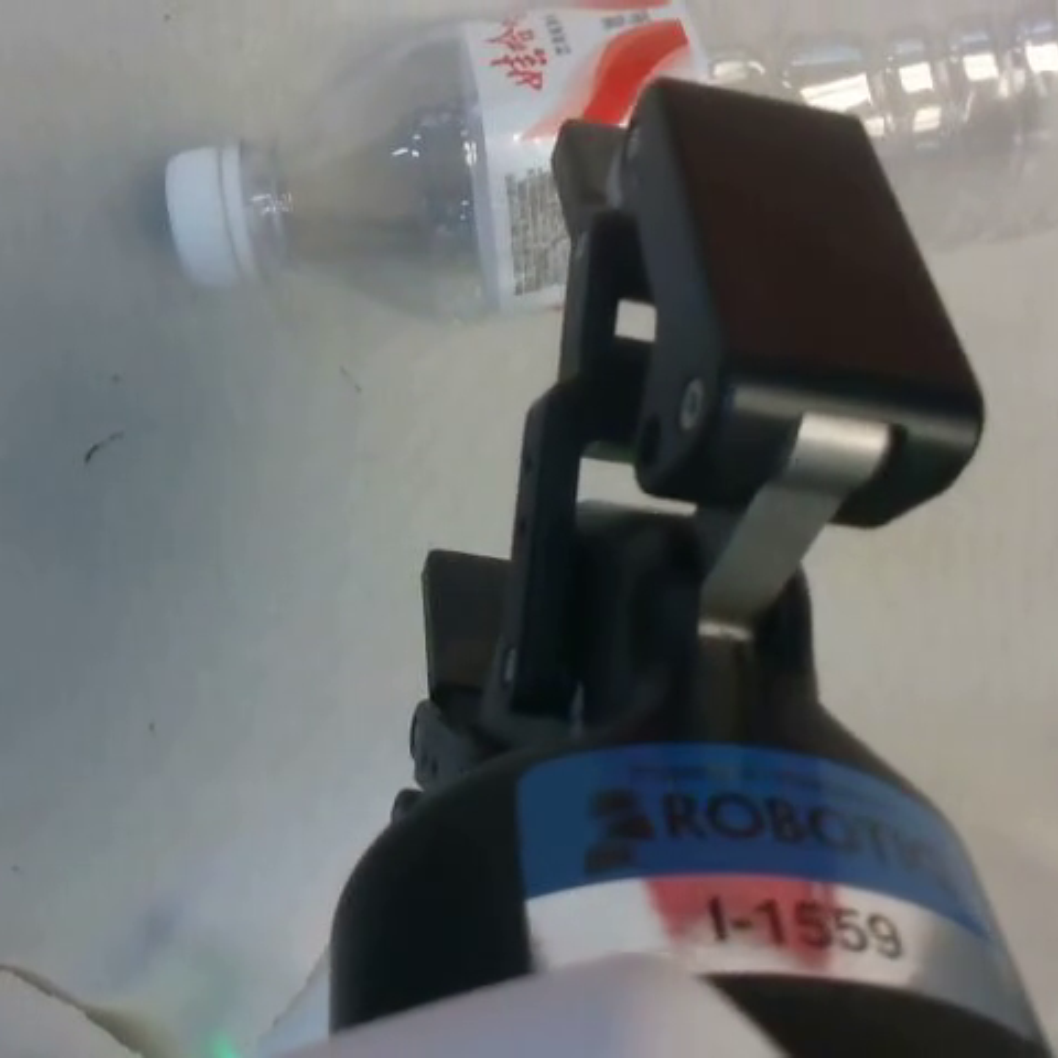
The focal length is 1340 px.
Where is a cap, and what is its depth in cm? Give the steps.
Location: (212, 241)
Endpoints: (200, 148), (218, 285)
Apparent size = √((218 − 200)² + (285 − 148)²) = 138 px
Real size ≈ 3.2 cm
Depth = focal length × real size ÷ apparent size = 1340 × 3.2 ÷ 138 = 31.1 cm
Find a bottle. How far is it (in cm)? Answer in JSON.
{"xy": [408, 188], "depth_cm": 31.7}
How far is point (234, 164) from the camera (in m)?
0.315
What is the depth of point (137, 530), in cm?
43.0
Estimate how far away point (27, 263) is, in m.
0.367
